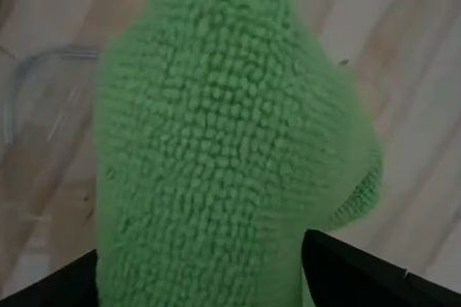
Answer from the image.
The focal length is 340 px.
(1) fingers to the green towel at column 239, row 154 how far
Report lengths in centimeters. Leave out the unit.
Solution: 4.5
